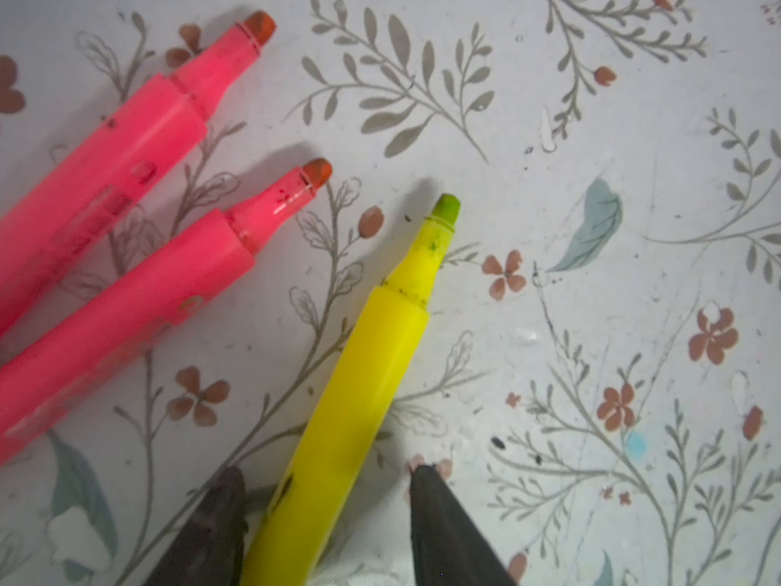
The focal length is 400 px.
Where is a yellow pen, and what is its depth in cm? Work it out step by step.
Location: (316, 484)
Endpoints: (321, 397), (380, 425)
Span in pixels = √((380 − 321)² + (425 − 397)²) = 65 px
Physical span ≈ 1.5 cm
Depth = focal length × physical span / span in pixels = 400 × 1.5 / 65 = 9.2 cm
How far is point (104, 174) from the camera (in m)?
0.080
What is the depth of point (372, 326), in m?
0.091
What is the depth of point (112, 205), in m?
0.084
